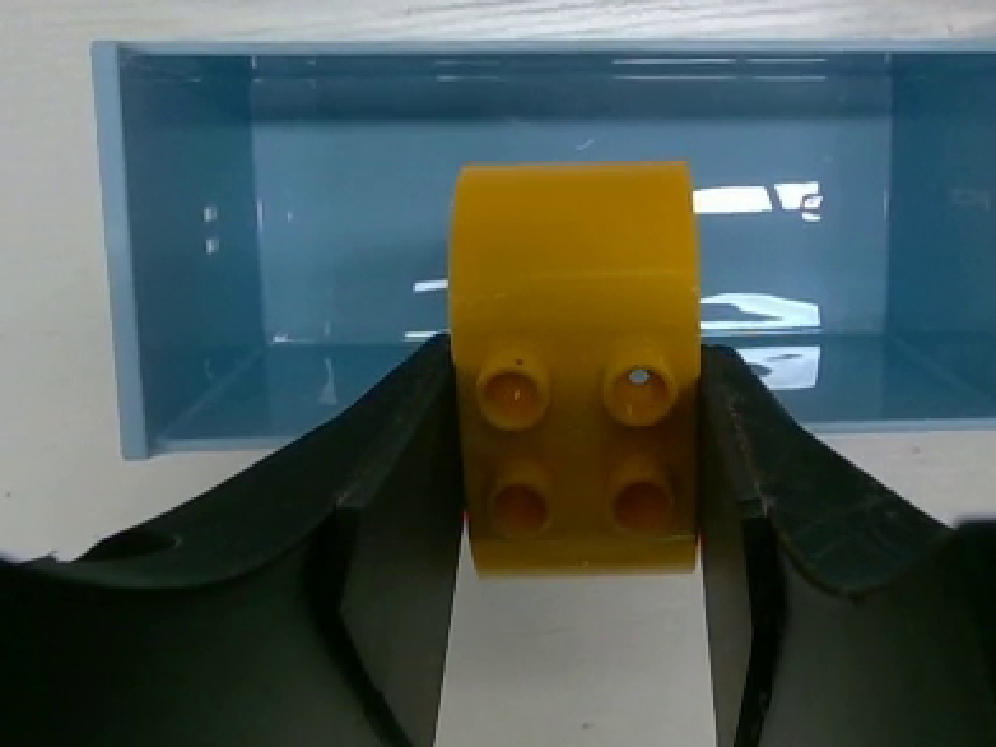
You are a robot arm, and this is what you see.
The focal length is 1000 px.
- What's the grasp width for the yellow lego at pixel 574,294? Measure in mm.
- 31 mm
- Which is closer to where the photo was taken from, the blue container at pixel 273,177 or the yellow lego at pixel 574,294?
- the yellow lego
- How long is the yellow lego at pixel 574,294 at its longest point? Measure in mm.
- 54 mm
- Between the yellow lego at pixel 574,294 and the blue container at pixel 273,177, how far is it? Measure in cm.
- 14.6 cm
